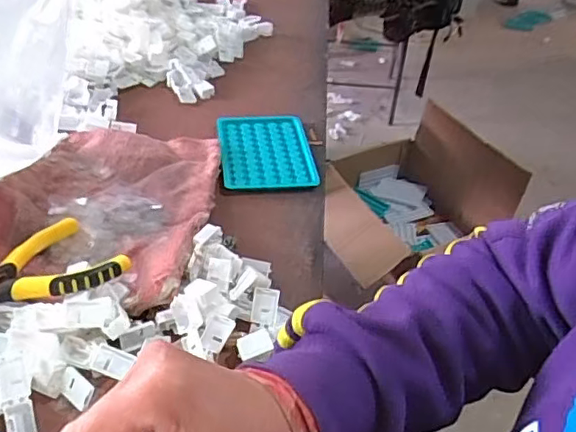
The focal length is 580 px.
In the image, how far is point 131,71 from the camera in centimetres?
72.5

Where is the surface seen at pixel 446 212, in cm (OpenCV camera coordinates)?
(43.6, -1.0, 163.5)

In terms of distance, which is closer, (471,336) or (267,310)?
(471,336)

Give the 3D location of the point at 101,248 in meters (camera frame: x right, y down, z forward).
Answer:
(-0.163, 0.028, 0.492)

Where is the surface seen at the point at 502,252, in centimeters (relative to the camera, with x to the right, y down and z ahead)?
(13.2, 2.3, 36.9)

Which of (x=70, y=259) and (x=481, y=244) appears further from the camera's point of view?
(x=70, y=259)

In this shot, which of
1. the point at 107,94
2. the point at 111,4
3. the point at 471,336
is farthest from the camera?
the point at 111,4

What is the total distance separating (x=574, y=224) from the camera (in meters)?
0.333

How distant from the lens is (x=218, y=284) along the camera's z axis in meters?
0.453

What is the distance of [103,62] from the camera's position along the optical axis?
710 mm

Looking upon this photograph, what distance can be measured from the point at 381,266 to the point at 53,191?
94.2 centimetres

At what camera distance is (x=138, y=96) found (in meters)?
0.707

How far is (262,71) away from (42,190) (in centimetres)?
35.7

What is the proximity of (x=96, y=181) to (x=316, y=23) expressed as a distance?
0.488 metres

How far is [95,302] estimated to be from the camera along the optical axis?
41.0 cm

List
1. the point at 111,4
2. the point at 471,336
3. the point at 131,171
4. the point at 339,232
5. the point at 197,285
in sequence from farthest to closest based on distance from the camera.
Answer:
the point at 339,232 > the point at 111,4 > the point at 131,171 > the point at 197,285 > the point at 471,336

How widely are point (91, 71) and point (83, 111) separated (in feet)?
0.229

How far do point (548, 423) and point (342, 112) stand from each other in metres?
1.872

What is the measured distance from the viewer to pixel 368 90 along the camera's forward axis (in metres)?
2.064

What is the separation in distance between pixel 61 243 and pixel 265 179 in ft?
0.690

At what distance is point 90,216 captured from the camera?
515mm

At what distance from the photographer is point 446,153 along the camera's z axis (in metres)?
1.522
